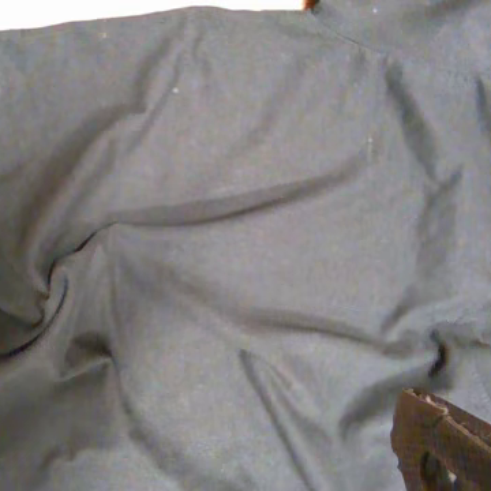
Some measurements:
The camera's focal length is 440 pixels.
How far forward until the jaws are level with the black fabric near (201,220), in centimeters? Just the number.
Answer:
19.3
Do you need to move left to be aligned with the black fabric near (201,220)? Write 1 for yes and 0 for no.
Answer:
0
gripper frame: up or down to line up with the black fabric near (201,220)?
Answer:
down
